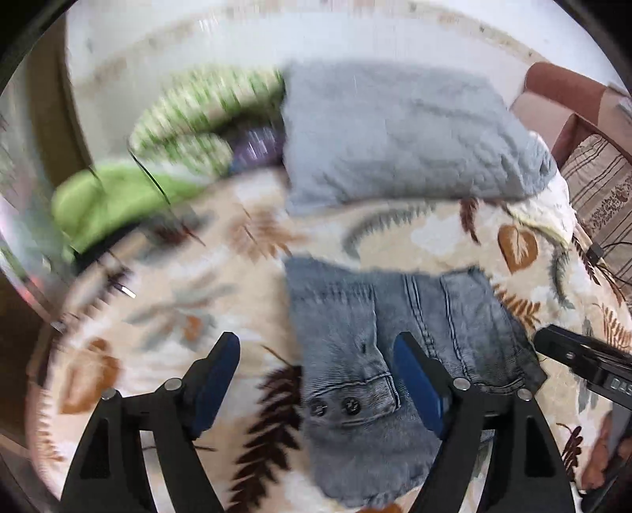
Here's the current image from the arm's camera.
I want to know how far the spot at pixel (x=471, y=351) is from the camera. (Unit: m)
Looks like 0.18 m.

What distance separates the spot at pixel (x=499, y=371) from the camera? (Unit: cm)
Depth: 16 cm.

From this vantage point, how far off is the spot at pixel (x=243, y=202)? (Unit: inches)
It's 18 in away.

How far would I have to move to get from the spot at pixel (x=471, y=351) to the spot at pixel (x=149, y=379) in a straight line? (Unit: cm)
~34 cm

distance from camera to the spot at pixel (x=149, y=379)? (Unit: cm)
21 cm.

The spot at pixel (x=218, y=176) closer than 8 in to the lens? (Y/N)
N.

